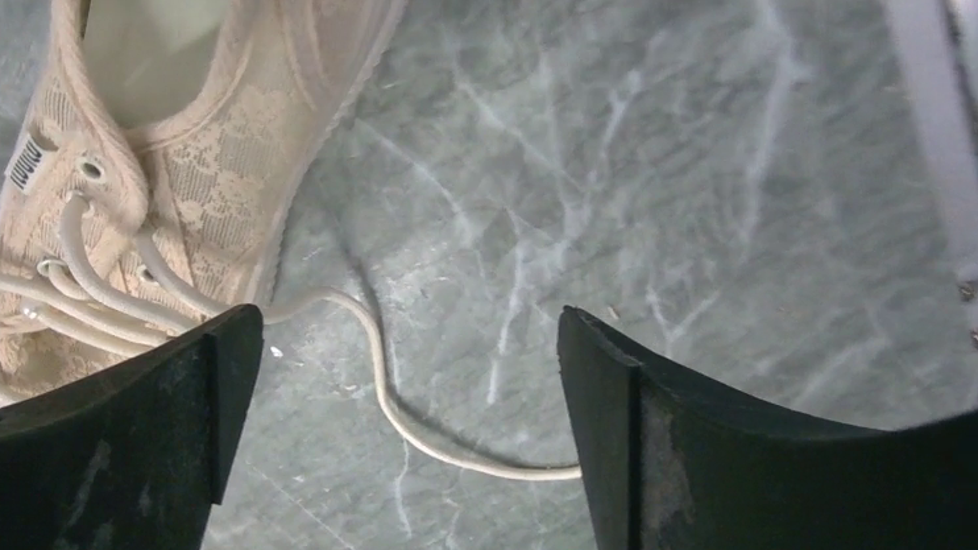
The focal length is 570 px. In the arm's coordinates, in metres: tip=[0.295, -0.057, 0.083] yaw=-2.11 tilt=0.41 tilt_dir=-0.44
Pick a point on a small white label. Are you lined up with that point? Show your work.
Small white label: at (27, 168)
Where the gripper would land: (426, 205)
Offset right in the image ≈ -0.104 m
Offset up in the image ≈ 0.035 m
Image right, in the arm's axes = (cos(yaw), sin(yaw)) = (cos(-2.11), sin(-2.11)) = (-0.513, -0.858)
Image up, in the arm's axes = (-sin(yaw), cos(yaw)) = (0.858, -0.513)
Move = offset right × image right + offset up × image up = -0.104 × (-0.513, -0.858) + 0.035 × (0.858, -0.513) = (0.083, 0.071) m
Target = tip + move = (0.295, -0.057) + (0.083, 0.071) = (0.378, 0.014) m
Distance to move = √(0.083² + 0.071²) = 0.109 m
Lined up (within 0.02 m)? 0.109 ≥ 0.02, so no
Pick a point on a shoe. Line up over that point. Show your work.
Shoe: at (224, 29)
Where the gripper would land: (426, 205)
Offset right in the image ≈ -0.041 m
Offset up in the image ≈ 0.071 m
Image right, in the arm's axes = (cos(yaw), sin(yaw)) = (cos(-2.11), sin(-2.11)) = (-0.513, -0.858)
Image up, in the arm's axes = (-sin(yaw), cos(yaw)) = (0.858, -0.513)
Move = offset right × image right + offset up × image up = -0.041 × (-0.513, -0.858) + 0.071 × (0.858, -0.513) = (0.082, -0.001) m
Target = tip + move = (0.295, -0.057) + (0.082, -0.001) = (0.377, -0.058) m
Distance to move = √(0.082² + (-0.001)²) = 0.082 m
Already lined up (within 0.02 m)? 0.082 ≥ 0.02, so no
